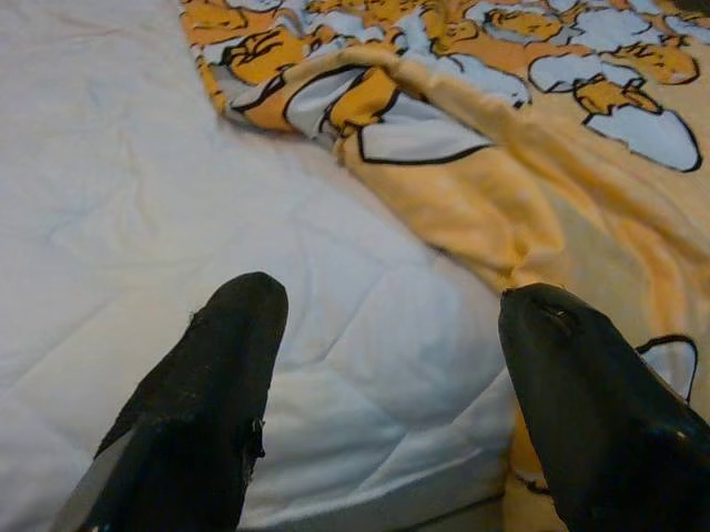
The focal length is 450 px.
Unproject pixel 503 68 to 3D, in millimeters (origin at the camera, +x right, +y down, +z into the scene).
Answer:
(183, -257, 579)

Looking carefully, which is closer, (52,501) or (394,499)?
(52,501)

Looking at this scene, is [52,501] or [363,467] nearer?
[52,501]

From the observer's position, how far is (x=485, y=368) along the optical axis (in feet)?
1.111

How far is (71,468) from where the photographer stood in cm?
26.6

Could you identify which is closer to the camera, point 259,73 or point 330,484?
point 330,484

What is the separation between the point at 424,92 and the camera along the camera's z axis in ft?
1.315

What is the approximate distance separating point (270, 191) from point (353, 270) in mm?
112

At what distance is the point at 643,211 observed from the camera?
1.176 feet

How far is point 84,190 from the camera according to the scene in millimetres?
385

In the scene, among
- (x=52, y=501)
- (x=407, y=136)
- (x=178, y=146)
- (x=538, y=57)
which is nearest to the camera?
(x=52, y=501)

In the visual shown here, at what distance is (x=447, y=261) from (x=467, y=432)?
5.27 inches

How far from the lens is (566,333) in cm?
7.8

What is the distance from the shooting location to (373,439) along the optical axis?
32.2cm

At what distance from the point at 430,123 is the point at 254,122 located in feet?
0.590

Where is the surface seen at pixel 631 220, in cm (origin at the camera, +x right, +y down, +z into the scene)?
(21.9, -4.0, 36.6)

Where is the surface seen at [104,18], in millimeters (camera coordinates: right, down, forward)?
(-372, -367, 660)

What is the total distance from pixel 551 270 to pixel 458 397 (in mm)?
114

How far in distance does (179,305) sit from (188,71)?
0.362 metres

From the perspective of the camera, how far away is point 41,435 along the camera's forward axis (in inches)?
10.45

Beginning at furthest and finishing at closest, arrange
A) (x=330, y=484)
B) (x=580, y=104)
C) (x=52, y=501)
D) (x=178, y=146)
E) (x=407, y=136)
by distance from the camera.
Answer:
(x=580, y=104)
(x=178, y=146)
(x=407, y=136)
(x=330, y=484)
(x=52, y=501)

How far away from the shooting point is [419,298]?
13.24 inches

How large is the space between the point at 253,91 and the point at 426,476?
0.382 metres
